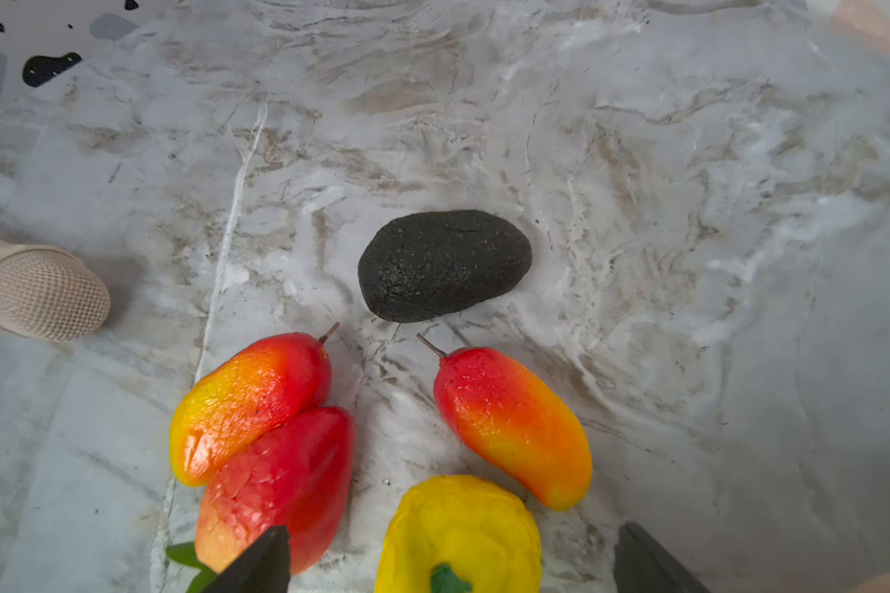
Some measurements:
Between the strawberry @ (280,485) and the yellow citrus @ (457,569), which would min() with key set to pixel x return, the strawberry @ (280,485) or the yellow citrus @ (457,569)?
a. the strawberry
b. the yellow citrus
a
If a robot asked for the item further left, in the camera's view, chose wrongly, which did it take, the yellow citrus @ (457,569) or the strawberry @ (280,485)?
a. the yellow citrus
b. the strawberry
a
